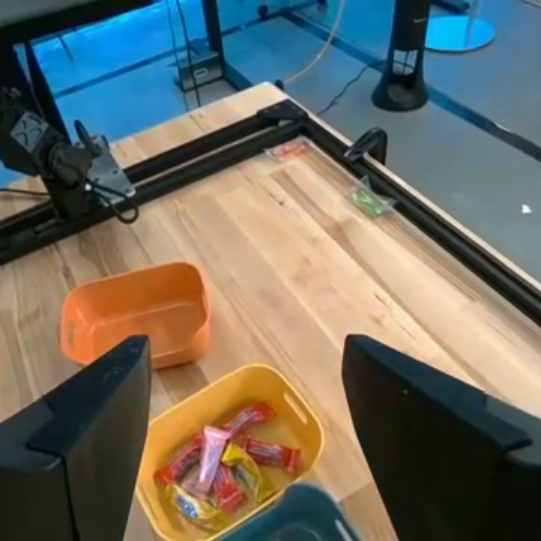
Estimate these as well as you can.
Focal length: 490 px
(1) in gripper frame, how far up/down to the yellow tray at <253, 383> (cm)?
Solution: down: 20
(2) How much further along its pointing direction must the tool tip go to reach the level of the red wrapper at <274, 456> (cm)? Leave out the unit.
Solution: 25
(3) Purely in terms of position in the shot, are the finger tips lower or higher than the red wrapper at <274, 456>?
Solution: higher
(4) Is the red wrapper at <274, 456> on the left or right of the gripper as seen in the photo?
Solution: right
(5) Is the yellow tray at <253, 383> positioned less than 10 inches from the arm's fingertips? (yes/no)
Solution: no
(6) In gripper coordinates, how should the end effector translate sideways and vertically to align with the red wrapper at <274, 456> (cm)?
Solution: right: 5, then down: 25
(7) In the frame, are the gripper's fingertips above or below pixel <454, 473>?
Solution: above
